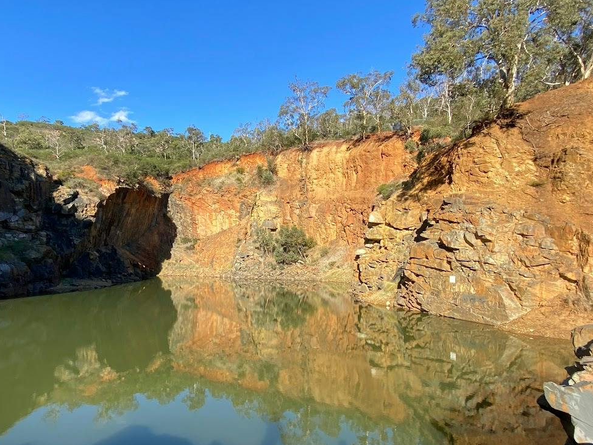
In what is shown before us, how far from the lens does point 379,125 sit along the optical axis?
3245cm

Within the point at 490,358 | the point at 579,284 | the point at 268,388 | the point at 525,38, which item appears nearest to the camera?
the point at 268,388

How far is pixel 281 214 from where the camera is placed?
33.6 metres

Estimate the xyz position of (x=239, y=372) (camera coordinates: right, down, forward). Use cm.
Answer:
(-143, 374, 1105)

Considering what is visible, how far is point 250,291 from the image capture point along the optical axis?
1054 inches

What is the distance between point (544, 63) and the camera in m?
20.7

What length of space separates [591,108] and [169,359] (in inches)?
644

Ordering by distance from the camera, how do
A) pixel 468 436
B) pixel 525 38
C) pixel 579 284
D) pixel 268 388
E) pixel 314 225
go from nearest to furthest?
pixel 468 436 → pixel 268 388 → pixel 579 284 → pixel 525 38 → pixel 314 225

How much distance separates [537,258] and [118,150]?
44.6 m

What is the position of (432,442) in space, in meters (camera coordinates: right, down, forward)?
(2.01, 3.33, 6.95)

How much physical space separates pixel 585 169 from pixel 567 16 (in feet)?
19.8

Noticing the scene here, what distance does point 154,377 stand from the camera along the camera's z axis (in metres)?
10.5

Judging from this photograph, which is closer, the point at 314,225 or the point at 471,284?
the point at 471,284

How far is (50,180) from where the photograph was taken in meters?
27.2

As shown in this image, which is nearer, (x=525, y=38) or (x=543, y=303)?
(x=543, y=303)

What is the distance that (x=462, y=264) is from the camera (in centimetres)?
1764

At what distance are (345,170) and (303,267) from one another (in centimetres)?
729

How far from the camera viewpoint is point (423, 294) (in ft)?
60.9

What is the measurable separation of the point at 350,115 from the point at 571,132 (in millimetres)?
19456

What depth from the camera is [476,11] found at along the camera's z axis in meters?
19.4

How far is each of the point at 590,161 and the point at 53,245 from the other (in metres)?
26.0

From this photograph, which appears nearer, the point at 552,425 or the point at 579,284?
the point at 552,425

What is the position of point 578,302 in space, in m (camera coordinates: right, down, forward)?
(8.46, 2.49, 14.99)
